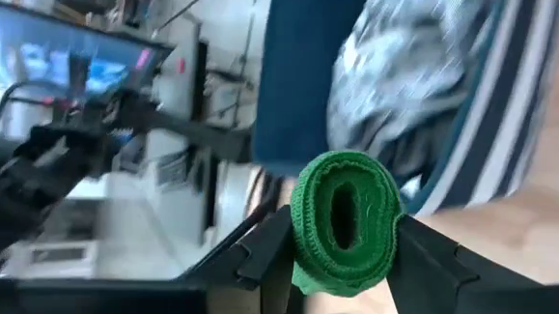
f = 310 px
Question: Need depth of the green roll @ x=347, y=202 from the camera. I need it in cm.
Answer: 10.1

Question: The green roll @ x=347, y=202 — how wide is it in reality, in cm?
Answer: 3.0

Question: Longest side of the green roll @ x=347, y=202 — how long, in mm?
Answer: 41

